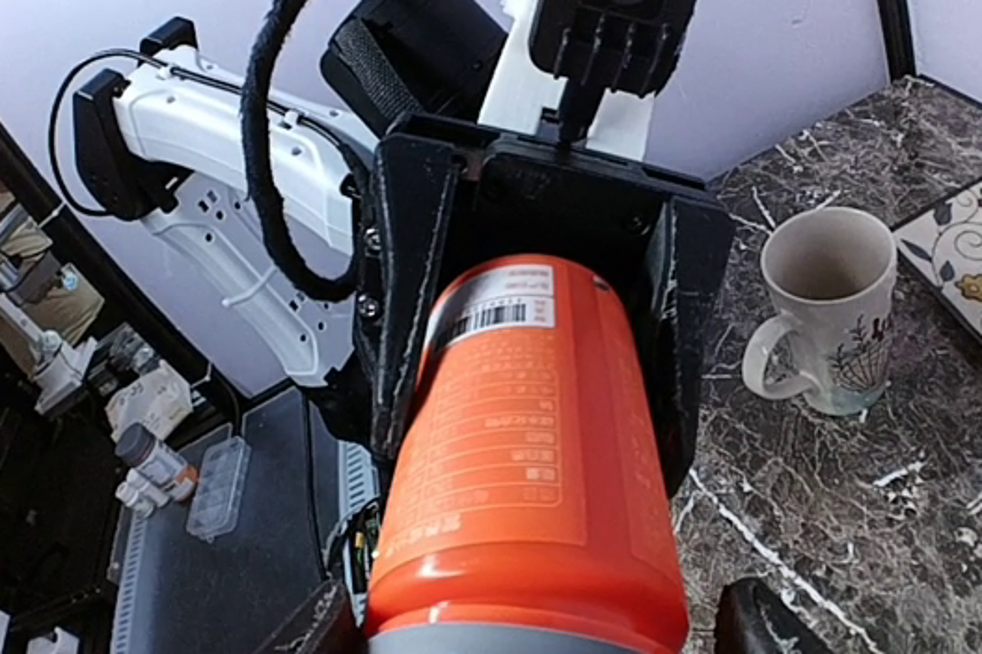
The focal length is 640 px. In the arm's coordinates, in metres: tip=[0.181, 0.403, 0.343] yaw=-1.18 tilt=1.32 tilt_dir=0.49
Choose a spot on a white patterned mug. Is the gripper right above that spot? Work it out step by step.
White patterned mug: pixel (828, 261)
Where the gripper would land: (542, 614)
Error right in the image ~ 0.128 m
Error up in the image ~ 0.295 m
Image right, in the arm's axes = (cos(yaw), sin(yaw)) = (cos(-1.18), sin(-1.18)) = (0.381, -0.925)
Image up, in the arm's axes = (-sin(yaw), cos(yaw)) = (0.925, 0.381)
Move = error right * image right + error up * image up = 0.128 * (0.381, -0.925) + 0.295 * (0.925, 0.381) = (0.322, -0.006) m
Target = tip + move = (0.181, 0.403) + (0.322, -0.006) = (0.503, 0.397) m
Distance to move = sqrt(0.322**2 + (-0.006)**2) = 0.322 m
Lined up (within 0.02 m)? 0.322 >= 0.02, so no
